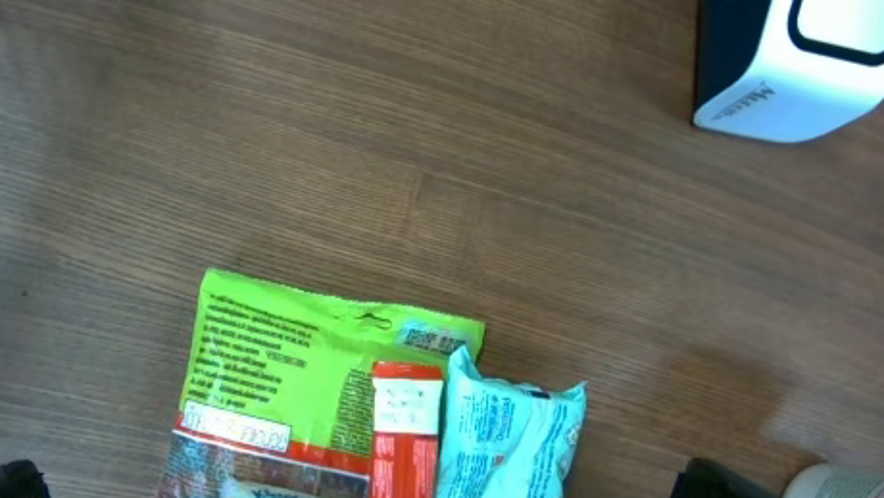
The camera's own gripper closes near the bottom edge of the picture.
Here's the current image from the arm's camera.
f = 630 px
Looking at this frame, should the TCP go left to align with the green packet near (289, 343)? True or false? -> true
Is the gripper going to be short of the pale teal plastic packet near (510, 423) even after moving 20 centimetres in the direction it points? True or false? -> false
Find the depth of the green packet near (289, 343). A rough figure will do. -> approximately 29 centimetres
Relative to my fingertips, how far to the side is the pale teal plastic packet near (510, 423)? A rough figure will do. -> 7 centimetres right
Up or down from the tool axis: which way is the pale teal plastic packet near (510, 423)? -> down
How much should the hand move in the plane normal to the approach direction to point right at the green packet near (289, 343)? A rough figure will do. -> 3 centimetres left, then 8 centimetres down
